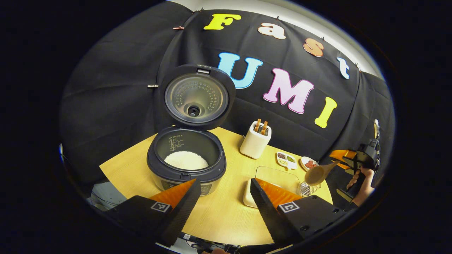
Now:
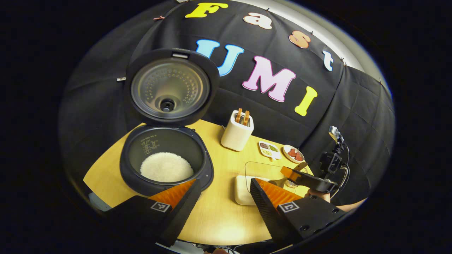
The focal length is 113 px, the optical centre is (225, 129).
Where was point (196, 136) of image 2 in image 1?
[216, 139]
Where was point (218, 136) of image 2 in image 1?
[238, 144]
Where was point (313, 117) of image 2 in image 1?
[333, 129]
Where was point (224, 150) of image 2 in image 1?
[242, 157]
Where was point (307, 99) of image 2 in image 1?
[327, 110]
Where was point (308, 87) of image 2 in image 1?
[327, 98]
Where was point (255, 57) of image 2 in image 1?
[274, 69]
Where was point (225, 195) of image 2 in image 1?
[234, 196]
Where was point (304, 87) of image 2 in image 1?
[324, 98]
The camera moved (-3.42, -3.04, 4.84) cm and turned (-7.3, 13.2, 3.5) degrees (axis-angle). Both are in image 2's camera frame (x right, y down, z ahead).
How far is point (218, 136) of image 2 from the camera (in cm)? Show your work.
In image 1: (238, 144)
Lens distortion: small
Corrected for the turn = (238, 144) rotated by (7.3, -13.2, -3.5) degrees = (212, 129)
Disparity in y = 129 − 136 = -7 px, too small to triangulate
Estimated depth ≈ 66.6 cm
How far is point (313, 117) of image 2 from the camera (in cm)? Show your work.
In image 1: (333, 129)
Lens distortion: too large to triangulate
Estimated depth ≈ 83.2 cm
